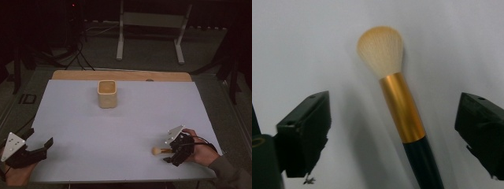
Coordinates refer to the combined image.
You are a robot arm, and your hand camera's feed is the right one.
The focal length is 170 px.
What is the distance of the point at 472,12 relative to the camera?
136 millimetres

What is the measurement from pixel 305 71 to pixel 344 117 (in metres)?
0.047

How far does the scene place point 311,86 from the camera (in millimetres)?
129

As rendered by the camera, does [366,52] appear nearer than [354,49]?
Yes

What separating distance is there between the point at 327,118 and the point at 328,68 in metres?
0.054

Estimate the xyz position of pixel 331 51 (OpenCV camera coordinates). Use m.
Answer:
(-0.035, -0.033, 0.131)

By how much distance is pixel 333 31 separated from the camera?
132 mm

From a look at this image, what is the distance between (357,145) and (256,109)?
0.267 feet

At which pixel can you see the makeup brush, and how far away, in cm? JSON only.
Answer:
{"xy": [402, 114], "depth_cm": 11.2}

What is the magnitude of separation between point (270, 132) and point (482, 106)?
0.139 m

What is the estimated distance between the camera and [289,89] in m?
0.129

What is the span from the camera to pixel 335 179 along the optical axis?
0.409 ft

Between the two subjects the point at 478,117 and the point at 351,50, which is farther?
the point at 351,50

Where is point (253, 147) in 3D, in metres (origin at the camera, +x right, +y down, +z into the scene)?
(-0.043, 0.018, 0.058)

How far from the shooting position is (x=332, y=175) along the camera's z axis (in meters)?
0.125

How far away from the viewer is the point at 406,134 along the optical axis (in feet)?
0.367

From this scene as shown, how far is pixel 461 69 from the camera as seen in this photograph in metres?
0.132

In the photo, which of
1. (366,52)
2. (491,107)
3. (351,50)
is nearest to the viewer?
(491,107)
